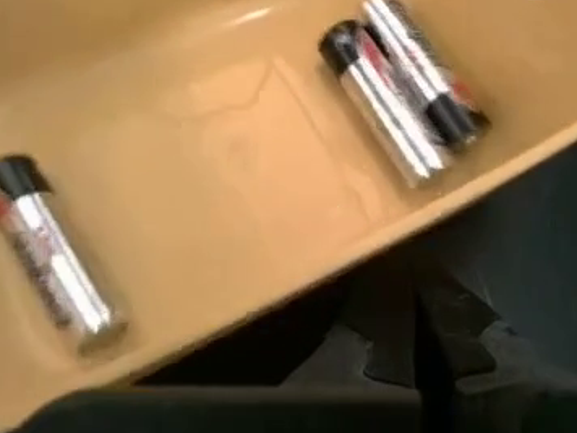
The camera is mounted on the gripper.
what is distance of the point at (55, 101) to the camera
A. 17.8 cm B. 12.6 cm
A. 17.8 cm
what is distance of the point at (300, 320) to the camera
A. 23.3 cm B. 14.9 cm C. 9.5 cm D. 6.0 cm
B. 14.9 cm
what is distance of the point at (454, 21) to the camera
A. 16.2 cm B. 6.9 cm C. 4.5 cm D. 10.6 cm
A. 16.2 cm
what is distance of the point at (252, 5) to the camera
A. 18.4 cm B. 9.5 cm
A. 18.4 cm
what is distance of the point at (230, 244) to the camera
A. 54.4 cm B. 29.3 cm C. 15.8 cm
C. 15.8 cm
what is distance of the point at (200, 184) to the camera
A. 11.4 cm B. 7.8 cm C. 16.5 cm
C. 16.5 cm
